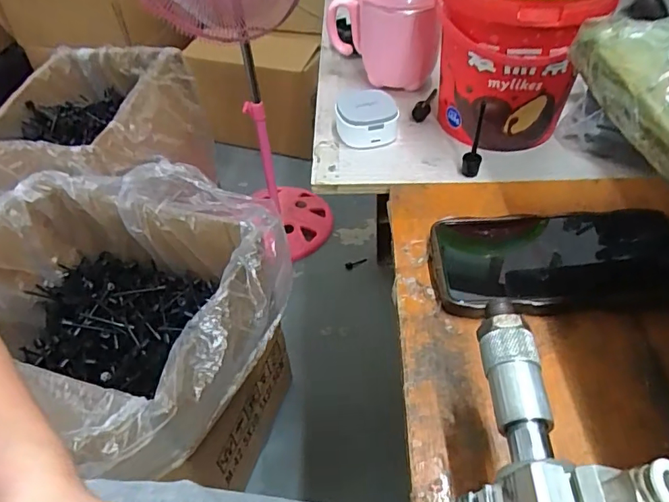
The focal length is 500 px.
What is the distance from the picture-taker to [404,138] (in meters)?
0.448

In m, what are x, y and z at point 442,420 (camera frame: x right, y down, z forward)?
(0.058, 0.091, 0.263)

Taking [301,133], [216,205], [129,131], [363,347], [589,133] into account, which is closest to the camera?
[589,133]

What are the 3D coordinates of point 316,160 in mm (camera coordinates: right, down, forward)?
(-15, -78, 429)

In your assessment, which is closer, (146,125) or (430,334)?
(430,334)

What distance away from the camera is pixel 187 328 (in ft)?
2.063

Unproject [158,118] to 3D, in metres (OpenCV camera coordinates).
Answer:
(-0.406, -0.305, 1.163)

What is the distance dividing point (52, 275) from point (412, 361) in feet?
2.767

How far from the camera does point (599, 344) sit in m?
0.291

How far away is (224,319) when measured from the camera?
63.4 centimetres

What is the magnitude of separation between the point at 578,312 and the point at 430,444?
129mm

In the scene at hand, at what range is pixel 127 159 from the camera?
3.330ft

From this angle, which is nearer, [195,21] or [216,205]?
[216,205]

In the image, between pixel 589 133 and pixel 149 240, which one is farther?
pixel 149 240

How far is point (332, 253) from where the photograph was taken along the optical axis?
1327 mm

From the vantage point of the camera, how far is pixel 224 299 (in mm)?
650

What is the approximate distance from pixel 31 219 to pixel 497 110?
0.799m

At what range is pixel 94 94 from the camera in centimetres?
131.1

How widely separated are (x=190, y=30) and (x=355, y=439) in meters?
0.986

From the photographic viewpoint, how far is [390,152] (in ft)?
1.436

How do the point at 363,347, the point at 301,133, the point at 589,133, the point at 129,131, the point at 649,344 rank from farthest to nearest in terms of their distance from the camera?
the point at 301,133 → the point at 363,347 → the point at 129,131 → the point at 589,133 → the point at 649,344

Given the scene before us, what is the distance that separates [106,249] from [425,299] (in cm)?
80.7

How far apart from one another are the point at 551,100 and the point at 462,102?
0.069 metres
